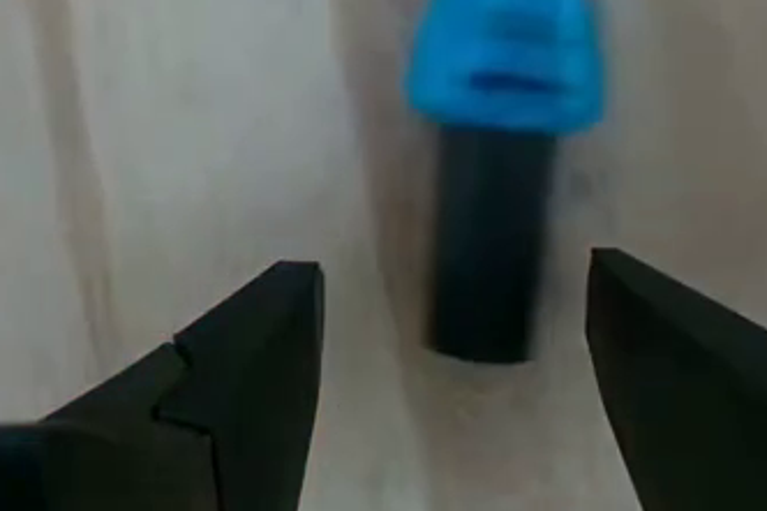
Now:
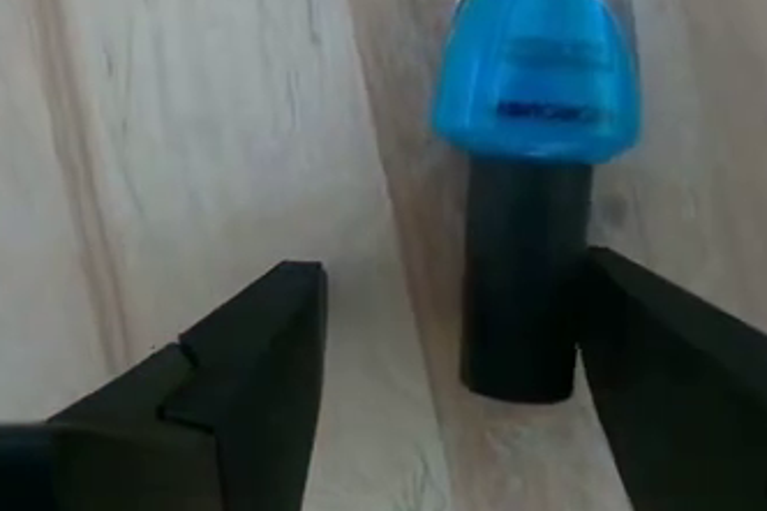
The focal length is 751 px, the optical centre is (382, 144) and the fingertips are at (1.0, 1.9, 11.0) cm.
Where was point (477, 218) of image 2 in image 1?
[447, 186]
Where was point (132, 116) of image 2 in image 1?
[122, 89]
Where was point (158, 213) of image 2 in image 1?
[142, 188]
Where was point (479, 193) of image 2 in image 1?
[449, 161]
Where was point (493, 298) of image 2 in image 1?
[461, 262]
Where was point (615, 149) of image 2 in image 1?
[582, 121]
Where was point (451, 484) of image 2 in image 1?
[416, 449]
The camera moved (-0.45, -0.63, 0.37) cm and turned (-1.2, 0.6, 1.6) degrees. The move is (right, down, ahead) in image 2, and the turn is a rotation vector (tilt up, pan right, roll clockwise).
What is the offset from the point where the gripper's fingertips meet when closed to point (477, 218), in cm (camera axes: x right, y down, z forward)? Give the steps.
In image 1: (447, 186)
Lens distortion: small
With the camera's turn undone = (447, 186) rotated by (1.2, -0.6, -1.6) degrees = (440, 168)
Parallax in y = 168 - 218 = -50 px
Pixels from centre = 168 - 144 = 24 px
Depth = (focal length × move down - pixels from centre × move ahead) / parallax = (751 × (-0.63) - 24 × 0.37) / (-50) = (-473.13 - 8.88) / (-50) = -482.01 / (-50) = 9.6 cm
Right of the camera = (x - centre x) × depth / focal length = (477 - 382) × 9.6 / 751 = 1.2 cm
Down from the camera = (y - centre y) × depth / focal length = (218 - 144) × 9.6 / 751 = 0.9 cm
From the fingertips = (right, down, depth) - fingertips = (1.2, 0.9, 9.6) - (1.0, 1.9, 11.0) = (0.2, -1.0, -1.4) cm
Between the fingers? maybe
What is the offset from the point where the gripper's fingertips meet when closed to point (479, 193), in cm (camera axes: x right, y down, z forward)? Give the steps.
In image 1: (449, 161)
Lens distortion: small
With the camera's turn undone = (449, 161) rotated by (1.2, -0.6, -1.6) degrees = (441, 143)
Parallax in y = 143 - 193 = -50 px
Pixels from centre = 143 - 144 = -1 px
Depth = (focal length × move down - pixels from centre × move ahead) / parallax = (751 × (-0.63) - (-1) × 0.37) / (-50) = (-473.13 - (-0.37)) / (-50) = -472.76 / (-50) = 9.5 cm
Right of the camera = (x - centre x) × depth / focal length = (479 - 382) × 9.5 / 751 = 1.2 cm
Down from the camera = (y - centre y) × depth / focal length = (193 - 144) × 9.5 / 751 = 0.6 cm
From the fingertips = (right, down, depth) - fingertips = (1.2, 0.6, 9.5) - (1.0, 1.9, 11.0) = (0.2, -1.3, -1.5) cm
Between the fingers? maybe
